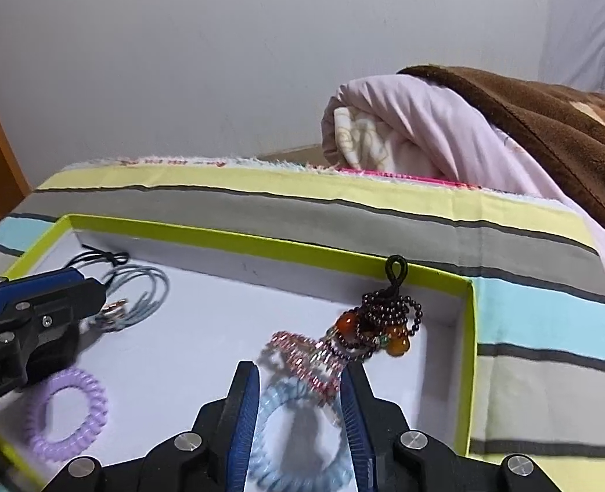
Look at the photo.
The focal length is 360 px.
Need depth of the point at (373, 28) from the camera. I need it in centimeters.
About 104.1 cm.
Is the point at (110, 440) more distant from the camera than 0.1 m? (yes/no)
yes
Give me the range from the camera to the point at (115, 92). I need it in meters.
That's 0.984 m.
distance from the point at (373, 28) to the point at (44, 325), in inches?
Somewhere around 49.4 in.
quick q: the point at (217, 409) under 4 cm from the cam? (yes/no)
no
